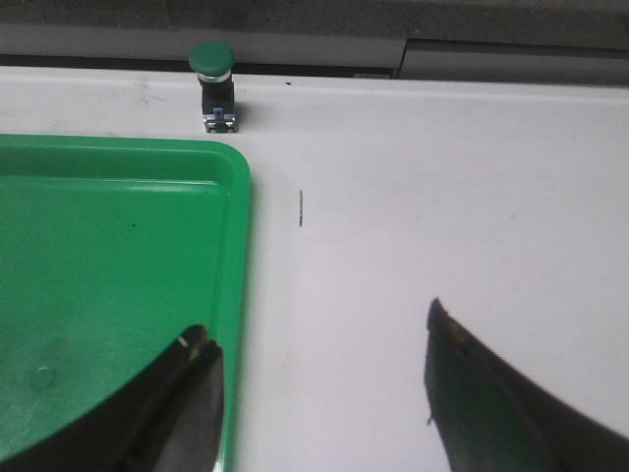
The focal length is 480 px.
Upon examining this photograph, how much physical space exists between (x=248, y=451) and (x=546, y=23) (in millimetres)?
440

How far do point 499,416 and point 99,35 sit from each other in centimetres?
51.3

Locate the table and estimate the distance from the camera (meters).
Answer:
[442,197], 0.435 meters

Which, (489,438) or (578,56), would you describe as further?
(578,56)

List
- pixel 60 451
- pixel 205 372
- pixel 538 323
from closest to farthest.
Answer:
pixel 60 451 < pixel 205 372 < pixel 538 323

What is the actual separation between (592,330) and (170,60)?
45.9 centimetres

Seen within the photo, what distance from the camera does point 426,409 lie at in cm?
33.4

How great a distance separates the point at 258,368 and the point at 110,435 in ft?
0.920

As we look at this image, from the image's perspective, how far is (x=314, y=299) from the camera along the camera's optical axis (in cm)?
37.3

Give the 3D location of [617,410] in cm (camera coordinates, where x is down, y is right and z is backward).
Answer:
(13.0, 21.4, -34.0)

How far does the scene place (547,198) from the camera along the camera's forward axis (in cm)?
44.0

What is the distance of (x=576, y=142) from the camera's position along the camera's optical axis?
1.575ft

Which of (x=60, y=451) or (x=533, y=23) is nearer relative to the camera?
(x=60, y=451)

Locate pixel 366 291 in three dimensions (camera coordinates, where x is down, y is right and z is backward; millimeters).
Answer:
(53, 43, -380)

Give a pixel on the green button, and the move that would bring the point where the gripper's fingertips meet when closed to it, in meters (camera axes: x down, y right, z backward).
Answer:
(213,85), offset (-0.151, -0.087, -0.298)

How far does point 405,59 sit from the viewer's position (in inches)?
19.71

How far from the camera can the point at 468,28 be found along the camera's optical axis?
1.487 ft

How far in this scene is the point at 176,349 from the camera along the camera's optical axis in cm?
9.7

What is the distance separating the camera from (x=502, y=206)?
0.433 m
